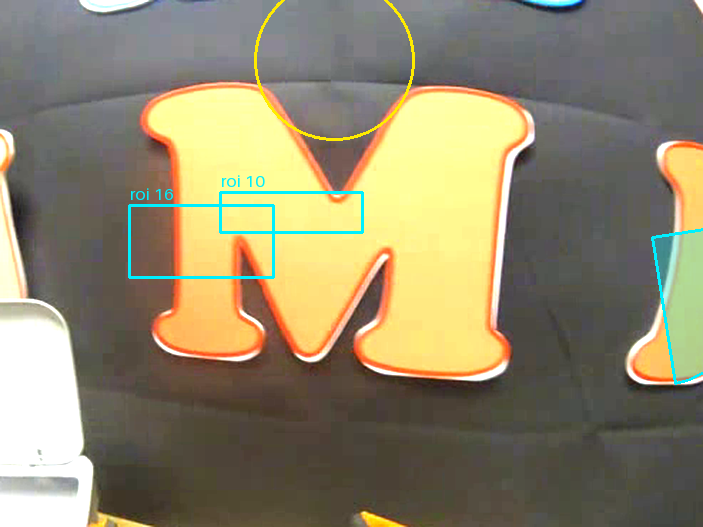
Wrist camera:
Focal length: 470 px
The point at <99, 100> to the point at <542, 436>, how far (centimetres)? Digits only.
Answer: 81.8
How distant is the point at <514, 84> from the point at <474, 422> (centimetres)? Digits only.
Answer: 48.9
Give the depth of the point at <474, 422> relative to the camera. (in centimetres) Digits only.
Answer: 57.5
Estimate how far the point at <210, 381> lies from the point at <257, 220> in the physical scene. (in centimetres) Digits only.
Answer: 25.8
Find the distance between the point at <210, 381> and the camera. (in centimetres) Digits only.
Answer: 59.0
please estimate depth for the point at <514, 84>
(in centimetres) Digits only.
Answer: 52.0
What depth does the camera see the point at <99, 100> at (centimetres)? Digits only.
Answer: 55.6
